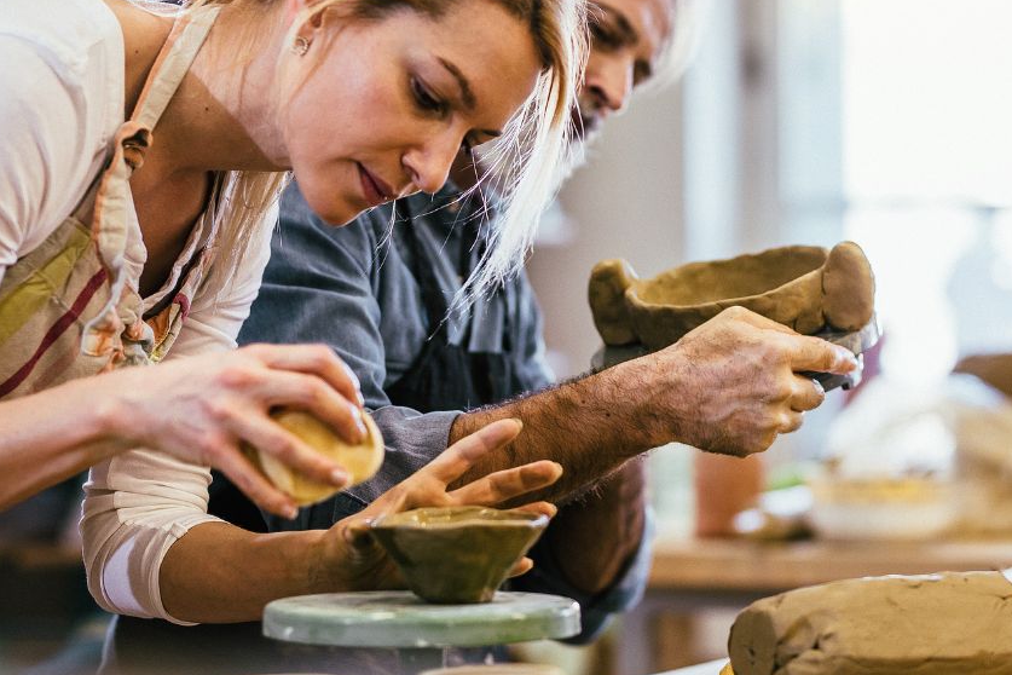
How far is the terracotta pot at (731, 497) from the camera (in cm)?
353.5
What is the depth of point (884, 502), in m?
3.43
